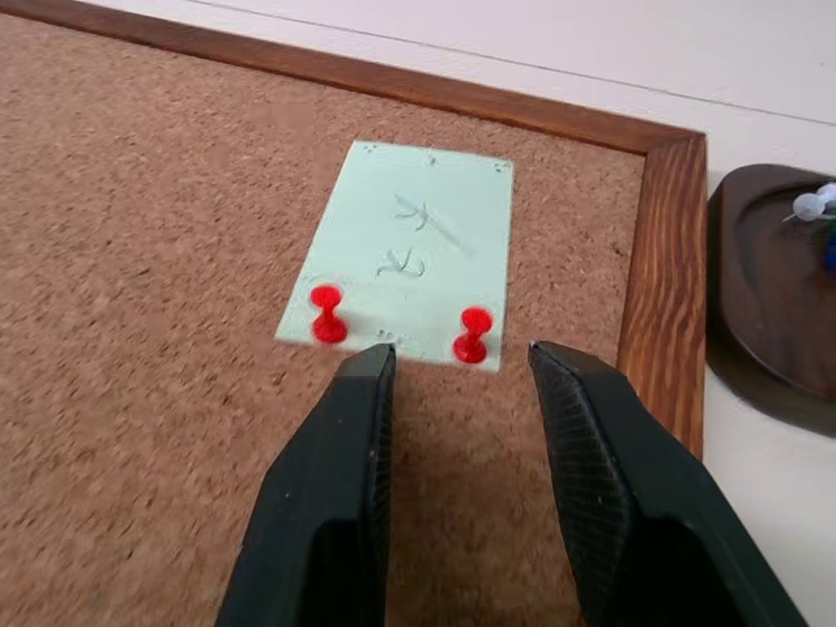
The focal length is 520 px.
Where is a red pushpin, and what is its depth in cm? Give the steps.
Pixel: (468, 346)
Endpoints: (467, 363), (477, 307)
Size in the image = √((477 − 467)² + (363 − 307)²) = 57 px
Actual size ≈ 1.2 cm
Distance = focal length × actual size / size in the image = 520 × 1.2 / 57 = 10.9 cm
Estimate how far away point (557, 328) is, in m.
0.120
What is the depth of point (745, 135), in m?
0.195
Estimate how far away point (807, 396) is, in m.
0.113
